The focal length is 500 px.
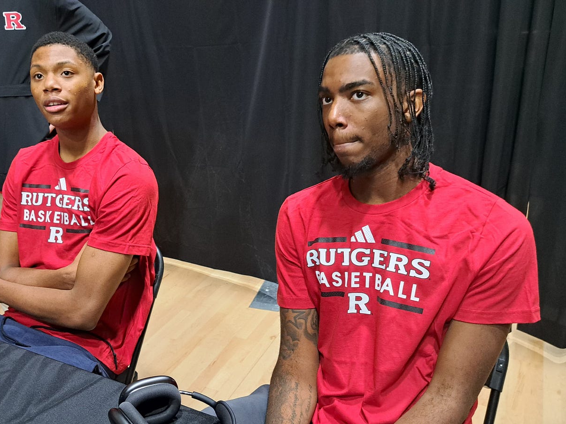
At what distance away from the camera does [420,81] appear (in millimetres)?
1145

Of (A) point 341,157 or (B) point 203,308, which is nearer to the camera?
(A) point 341,157

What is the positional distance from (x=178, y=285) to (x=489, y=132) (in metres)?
1.93

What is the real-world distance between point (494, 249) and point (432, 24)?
1.48 meters

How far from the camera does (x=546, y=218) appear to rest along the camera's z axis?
7.18 ft

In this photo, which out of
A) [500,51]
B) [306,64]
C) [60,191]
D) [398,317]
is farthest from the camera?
[306,64]

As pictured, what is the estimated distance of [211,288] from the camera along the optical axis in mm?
3012

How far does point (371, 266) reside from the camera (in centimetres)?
111

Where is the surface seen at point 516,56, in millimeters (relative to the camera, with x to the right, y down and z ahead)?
(940, -629, 2045)

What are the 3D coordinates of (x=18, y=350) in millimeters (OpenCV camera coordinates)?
(-565, 296, 1040)

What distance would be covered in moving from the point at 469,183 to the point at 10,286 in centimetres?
132

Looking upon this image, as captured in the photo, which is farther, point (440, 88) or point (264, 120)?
point (264, 120)

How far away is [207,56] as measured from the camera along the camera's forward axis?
2.80 meters

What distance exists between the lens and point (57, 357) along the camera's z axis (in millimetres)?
1279

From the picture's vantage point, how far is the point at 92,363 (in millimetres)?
1295

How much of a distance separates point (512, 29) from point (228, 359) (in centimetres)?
188

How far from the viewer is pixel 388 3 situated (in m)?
2.25

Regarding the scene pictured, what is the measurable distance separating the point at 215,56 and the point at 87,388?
2.22 m

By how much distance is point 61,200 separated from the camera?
1552 millimetres

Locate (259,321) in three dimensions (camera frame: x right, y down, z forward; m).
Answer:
(-0.12, 0.59, 2.67)

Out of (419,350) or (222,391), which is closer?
(419,350)

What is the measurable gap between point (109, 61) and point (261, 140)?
1.14m

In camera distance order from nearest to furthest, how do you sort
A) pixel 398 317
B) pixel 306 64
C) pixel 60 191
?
pixel 398 317, pixel 60 191, pixel 306 64
